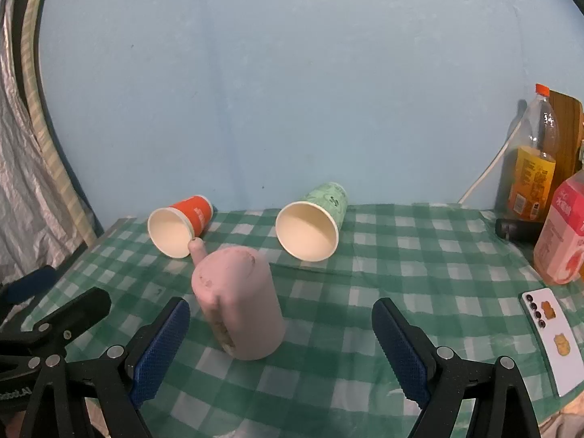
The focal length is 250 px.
1. To retreat from the orange paper cup located at 174,225, should a gripper at the image's centre head right or left in the picture?
Right.
2. Scanning the image column by column from right to left, which do you reach first, the green paper cup located at 308,225 or the orange paper cup located at 174,225?
The green paper cup.
